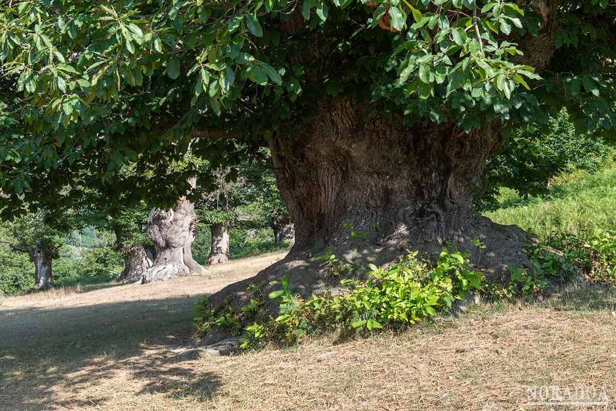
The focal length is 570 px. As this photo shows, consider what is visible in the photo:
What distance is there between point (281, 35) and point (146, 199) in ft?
14.5

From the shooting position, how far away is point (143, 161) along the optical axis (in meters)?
9.23

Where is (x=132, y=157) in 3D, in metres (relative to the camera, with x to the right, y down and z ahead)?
(-1.91, -0.52, 6.18)

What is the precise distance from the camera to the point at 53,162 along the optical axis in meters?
6.04

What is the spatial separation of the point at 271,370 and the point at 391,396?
56.8 inches

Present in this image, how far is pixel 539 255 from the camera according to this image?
693cm

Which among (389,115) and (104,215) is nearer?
(389,115)

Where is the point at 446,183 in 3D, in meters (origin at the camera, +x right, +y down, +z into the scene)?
(1.78, -0.28, 7.35)

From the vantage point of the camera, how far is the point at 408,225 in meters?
7.07

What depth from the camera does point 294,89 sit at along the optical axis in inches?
212

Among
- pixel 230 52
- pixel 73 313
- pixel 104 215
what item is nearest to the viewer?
pixel 230 52

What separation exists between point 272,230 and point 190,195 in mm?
27326

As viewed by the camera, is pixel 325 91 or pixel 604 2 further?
pixel 325 91

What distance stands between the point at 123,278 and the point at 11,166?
2057 centimetres

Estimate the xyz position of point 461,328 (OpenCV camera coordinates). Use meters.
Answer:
(1.50, 1.20, 5.57)

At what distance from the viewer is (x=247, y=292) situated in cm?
740

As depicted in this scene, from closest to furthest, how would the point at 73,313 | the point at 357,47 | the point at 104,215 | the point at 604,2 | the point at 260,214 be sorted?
the point at 604,2, the point at 357,47, the point at 73,313, the point at 104,215, the point at 260,214

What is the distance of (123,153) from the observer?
6.14m

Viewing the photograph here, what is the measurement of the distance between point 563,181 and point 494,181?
13.8 m

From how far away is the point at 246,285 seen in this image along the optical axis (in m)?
7.76

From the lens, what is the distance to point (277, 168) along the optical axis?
832 cm

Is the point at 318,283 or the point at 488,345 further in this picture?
the point at 318,283

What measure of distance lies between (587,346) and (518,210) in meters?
7.59
